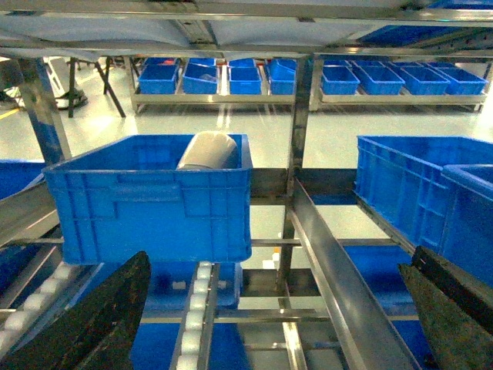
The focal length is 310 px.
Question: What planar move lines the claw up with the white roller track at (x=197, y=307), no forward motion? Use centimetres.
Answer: 8.7 centimetres to the left, then 29.4 centimetres down

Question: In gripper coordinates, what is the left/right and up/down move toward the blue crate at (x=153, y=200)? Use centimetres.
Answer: 15.8 centimetres to the left, then 18.1 centimetres down

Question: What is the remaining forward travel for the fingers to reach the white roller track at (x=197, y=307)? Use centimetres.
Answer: 22.3 centimetres

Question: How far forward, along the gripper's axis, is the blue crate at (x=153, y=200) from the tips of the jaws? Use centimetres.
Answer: 32.9 centimetres

